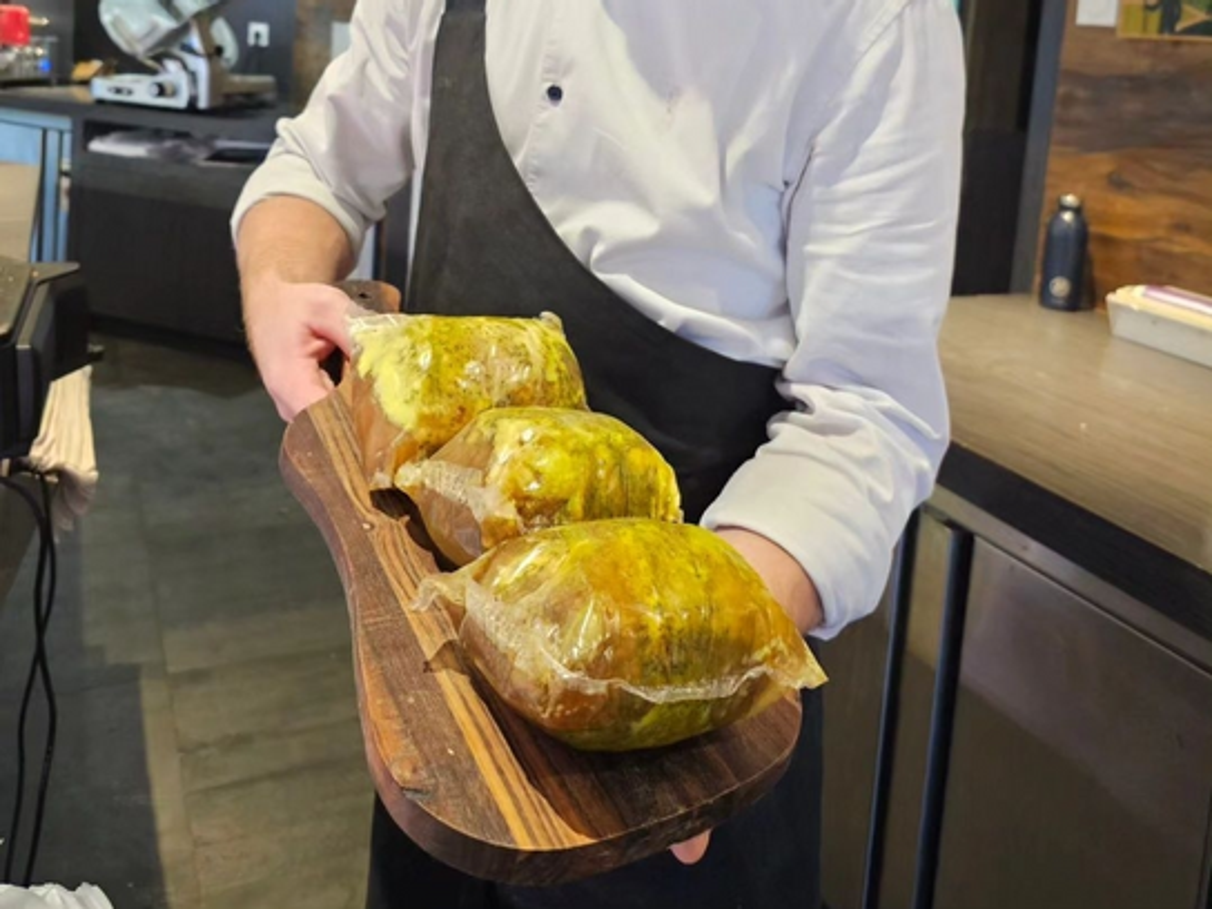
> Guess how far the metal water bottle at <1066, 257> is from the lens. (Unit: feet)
approximately 12.9 ft
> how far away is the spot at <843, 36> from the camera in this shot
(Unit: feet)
approximately 6.2 ft
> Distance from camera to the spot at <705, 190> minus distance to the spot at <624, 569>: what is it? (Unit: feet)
approximately 1.7 ft
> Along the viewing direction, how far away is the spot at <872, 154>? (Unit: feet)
approximately 6.2 ft
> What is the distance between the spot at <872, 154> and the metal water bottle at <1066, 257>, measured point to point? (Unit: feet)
approximately 7.1 ft
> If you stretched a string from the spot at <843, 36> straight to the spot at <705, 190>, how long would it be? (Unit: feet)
approximately 0.7 ft
